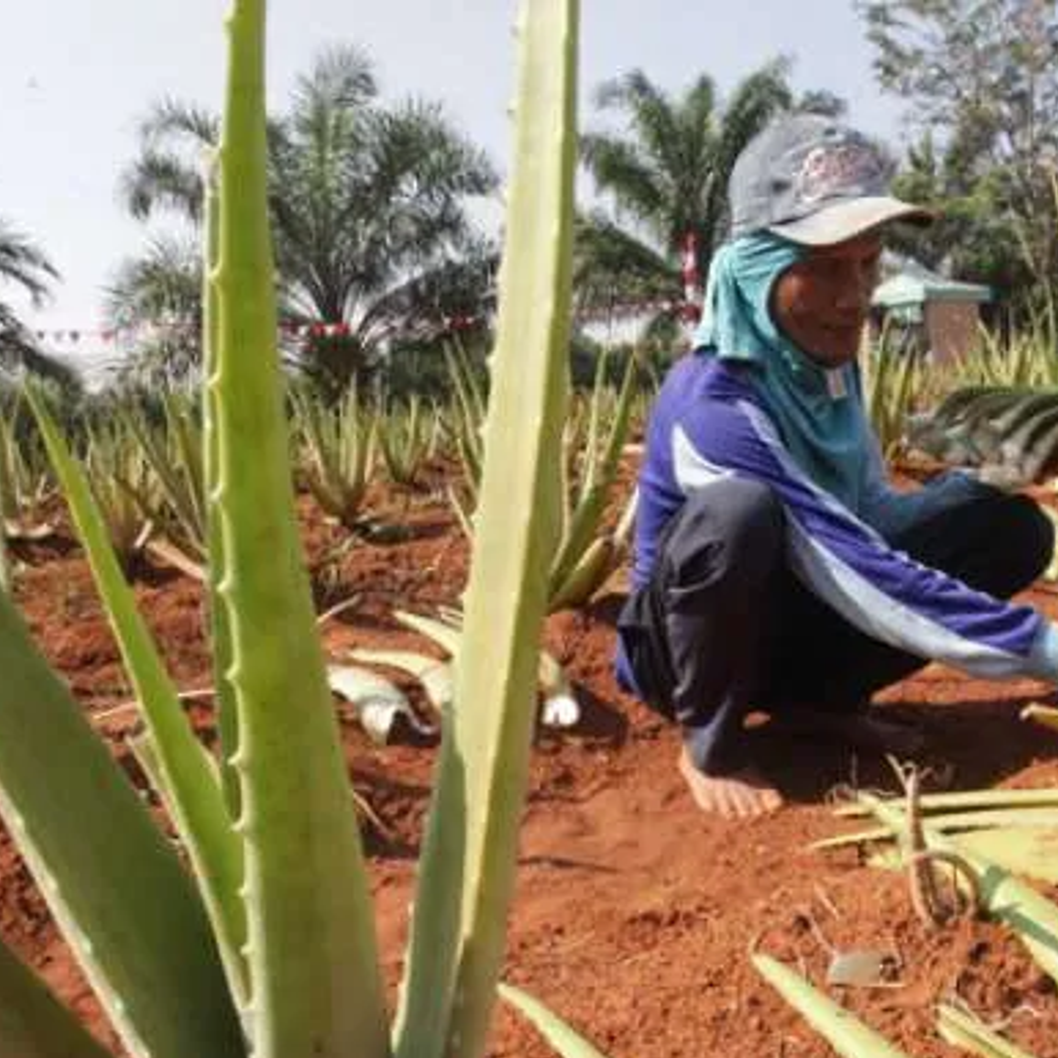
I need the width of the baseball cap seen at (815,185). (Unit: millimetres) Looks like 160 mm.
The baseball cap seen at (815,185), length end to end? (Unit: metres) Somewhere around 0.255 m.
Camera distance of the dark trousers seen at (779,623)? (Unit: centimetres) 195.7 cm, roughly.
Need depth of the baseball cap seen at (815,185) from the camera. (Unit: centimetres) It's roughly 178.2 cm from the lens.
